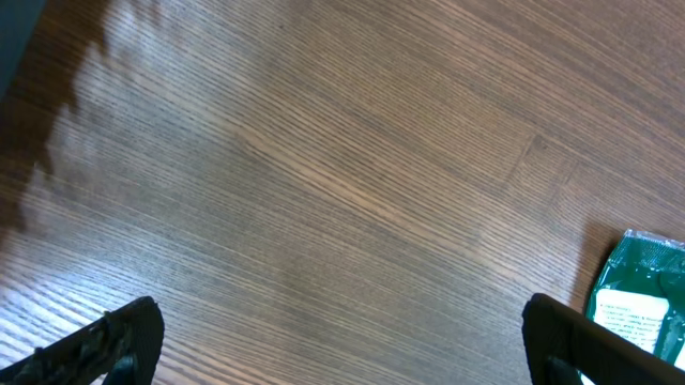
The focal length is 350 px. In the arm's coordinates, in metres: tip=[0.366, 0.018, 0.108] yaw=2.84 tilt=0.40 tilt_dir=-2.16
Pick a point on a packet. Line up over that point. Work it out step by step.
Packet: pixel (636, 305)
Going straight down, the gripper lands at: (318, 232)
Offset right in the picture ~ 0.227 m
Offset up in the picture ~ -0.055 m
Picture right, in the arm's axes = (cos(yaw), sin(yaw)) = (cos(2.84), sin(2.84)) = (-0.955, 0.297)
Picture up, in the arm's axes = (-sin(yaw), cos(yaw)) = (-0.297, -0.955)
Move = offset right * picture right + offset up * picture up = 0.227 * (-0.955, 0.297) + (-0.055) * (-0.297, -0.955) = (-0.200, 0.120) m
Goal = tip + move = (0.366, 0.018) + (-0.200, 0.120) = (0.166, 0.138) m
Distance to move = sqrt((-0.200)**2 + 0.120**2) = 0.233 m
Lined up before the move (within 0.02 m)? 0.233 >= 0.02, so no
